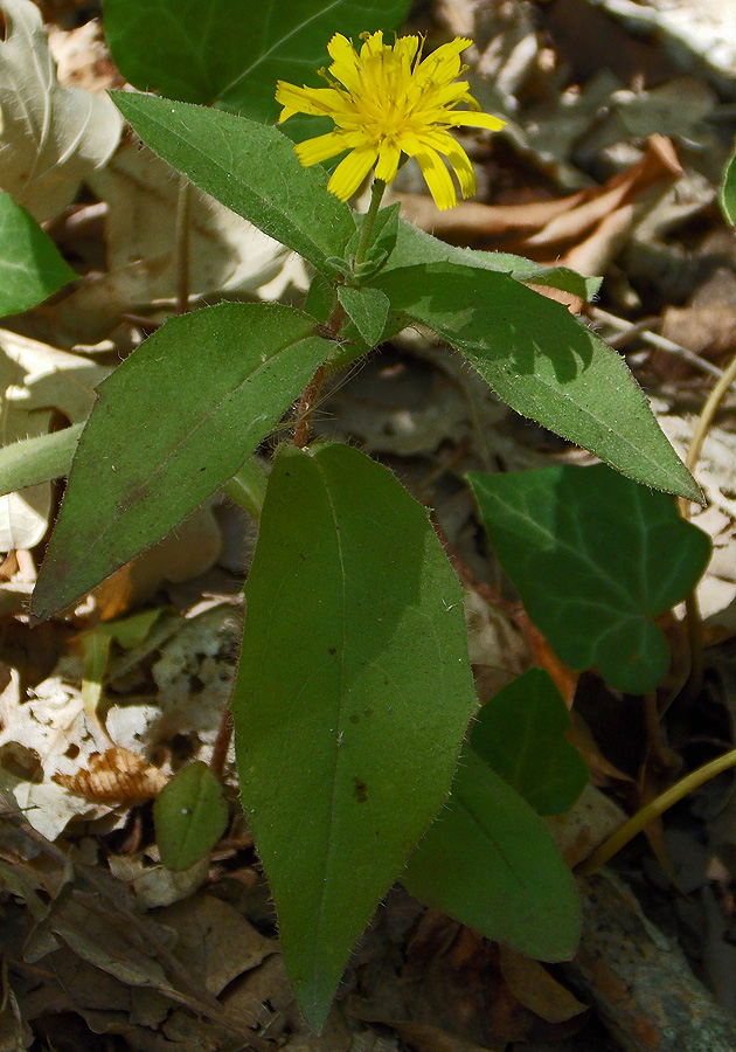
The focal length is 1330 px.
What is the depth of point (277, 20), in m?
0.17
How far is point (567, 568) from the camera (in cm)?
16.7
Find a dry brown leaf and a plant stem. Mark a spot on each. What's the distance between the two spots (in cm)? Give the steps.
Dry brown leaf: at (554, 220), depth ≈ 21.3 cm
Plant stem: at (334, 326), depth ≈ 13.2 cm
Gap across the image ≈ 4.4 cm
Depth gap = 21.3 - 13.2 = 8.1 cm
Distance = √(gap across the image² + depth gap²) = √(4.4² + 8.1²) = 9.2 cm
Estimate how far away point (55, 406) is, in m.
0.17
